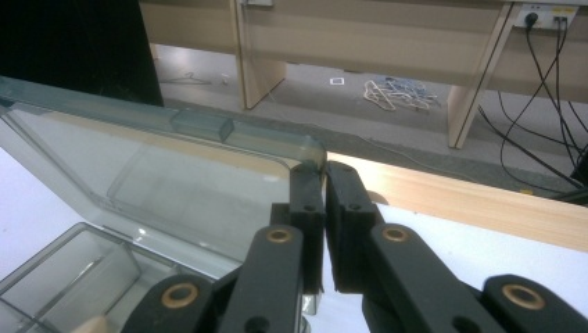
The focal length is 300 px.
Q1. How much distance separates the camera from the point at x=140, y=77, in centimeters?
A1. 128.1cm

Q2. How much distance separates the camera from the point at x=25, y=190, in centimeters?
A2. 32.4cm

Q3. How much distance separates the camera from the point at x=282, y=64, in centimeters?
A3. 208.0cm

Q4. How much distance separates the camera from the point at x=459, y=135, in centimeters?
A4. 149.7cm

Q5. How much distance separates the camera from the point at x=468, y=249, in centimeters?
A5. 26.7cm

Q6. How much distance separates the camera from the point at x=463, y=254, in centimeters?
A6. 26.2cm

